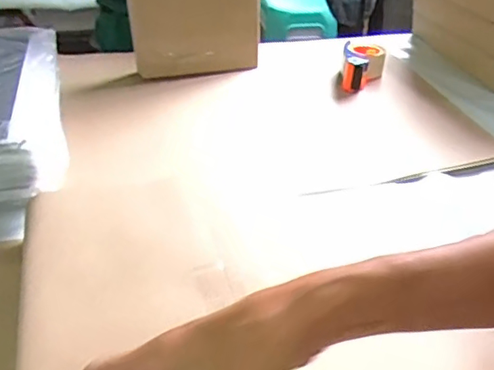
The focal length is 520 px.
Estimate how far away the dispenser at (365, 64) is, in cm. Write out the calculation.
Edge pixels: (350, 41), (350, 93)
Actual span ≈ 11.1 cm
Apparent span = 93 − 41 = 52 px
Distance from the camera = focal length × actual span ÷ apparent span = 520 × 11.1 ÷ 52 = 111.0 cm
